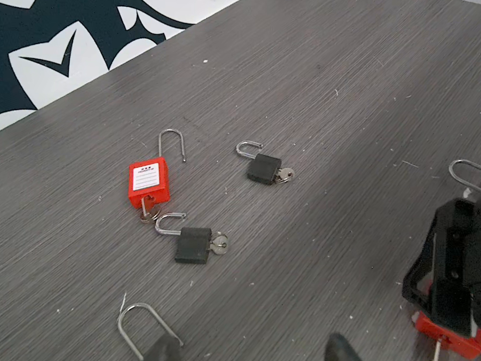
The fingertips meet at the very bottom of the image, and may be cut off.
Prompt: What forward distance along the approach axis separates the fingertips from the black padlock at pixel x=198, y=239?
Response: 18.2 centimetres

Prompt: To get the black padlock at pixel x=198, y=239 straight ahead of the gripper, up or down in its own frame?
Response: down

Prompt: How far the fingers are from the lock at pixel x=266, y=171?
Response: 25.9 centimetres

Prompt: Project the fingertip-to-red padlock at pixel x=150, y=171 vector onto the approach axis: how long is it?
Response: 25.2 centimetres

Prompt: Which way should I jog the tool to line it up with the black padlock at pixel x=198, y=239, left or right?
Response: left

